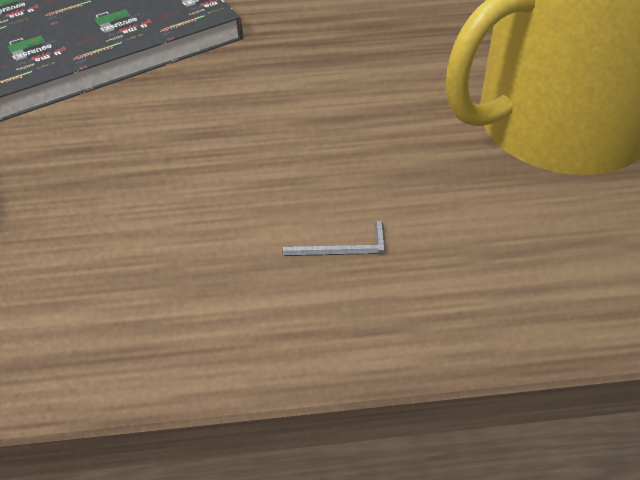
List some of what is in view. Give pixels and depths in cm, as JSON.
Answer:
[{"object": "mug", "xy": [554, 81], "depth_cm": 33.8}]

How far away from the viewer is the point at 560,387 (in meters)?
0.29

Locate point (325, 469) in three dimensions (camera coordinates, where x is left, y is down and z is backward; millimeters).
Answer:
(-7, 307, -1032)

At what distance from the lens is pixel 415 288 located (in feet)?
1.07

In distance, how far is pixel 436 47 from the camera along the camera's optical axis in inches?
17.39

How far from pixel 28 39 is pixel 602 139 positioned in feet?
1.01

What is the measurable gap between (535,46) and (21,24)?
0.28m

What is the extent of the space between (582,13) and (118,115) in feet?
0.77

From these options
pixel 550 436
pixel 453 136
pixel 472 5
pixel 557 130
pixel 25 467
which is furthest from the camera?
pixel 550 436

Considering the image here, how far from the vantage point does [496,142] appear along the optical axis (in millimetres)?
386

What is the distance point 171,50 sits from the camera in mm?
432

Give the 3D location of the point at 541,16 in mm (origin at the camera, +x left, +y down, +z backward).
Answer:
(-93, -94, -323)

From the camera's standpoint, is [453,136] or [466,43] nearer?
[466,43]

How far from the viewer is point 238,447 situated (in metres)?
0.30

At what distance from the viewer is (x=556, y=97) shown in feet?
1.12

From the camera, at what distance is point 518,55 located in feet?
1.13

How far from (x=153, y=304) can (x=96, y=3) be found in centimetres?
21.9

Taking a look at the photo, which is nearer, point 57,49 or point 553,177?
point 553,177
